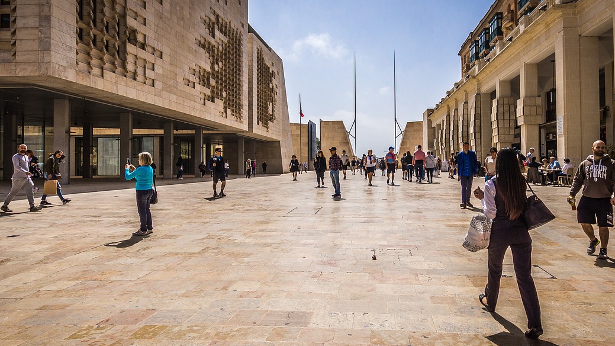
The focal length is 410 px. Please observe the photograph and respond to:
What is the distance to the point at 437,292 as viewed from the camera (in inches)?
159

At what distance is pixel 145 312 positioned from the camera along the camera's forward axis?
358cm

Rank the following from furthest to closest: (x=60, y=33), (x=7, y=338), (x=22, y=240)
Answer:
(x=60, y=33)
(x=22, y=240)
(x=7, y=338)

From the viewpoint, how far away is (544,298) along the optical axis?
3.86m

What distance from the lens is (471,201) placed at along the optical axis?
13032 mm

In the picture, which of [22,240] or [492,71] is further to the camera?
[492,71]

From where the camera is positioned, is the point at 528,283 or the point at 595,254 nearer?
the point at 528,283

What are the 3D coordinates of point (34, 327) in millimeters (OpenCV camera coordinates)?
(-2181, 1234, 3290)

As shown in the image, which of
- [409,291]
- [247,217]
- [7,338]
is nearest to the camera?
[7,338]

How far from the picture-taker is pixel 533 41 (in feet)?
78.8

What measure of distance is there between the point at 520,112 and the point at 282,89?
3753 cm

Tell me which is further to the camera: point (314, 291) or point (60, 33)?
point (60, 33)

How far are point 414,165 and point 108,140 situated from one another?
32.1m

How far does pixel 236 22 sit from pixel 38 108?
20073 mm

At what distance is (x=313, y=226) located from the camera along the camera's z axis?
8319 mm

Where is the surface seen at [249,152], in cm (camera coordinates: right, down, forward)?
(-750, -263, 5327)

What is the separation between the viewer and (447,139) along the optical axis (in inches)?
1877

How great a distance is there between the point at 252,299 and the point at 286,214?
6192 millimetres

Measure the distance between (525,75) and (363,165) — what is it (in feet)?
54.7

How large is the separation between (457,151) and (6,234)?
40.2m

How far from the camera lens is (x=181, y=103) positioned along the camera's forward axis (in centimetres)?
2904

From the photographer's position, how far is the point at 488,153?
3318 centimetres

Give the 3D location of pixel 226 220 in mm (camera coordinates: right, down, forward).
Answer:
(-1823, 1075, 9232)
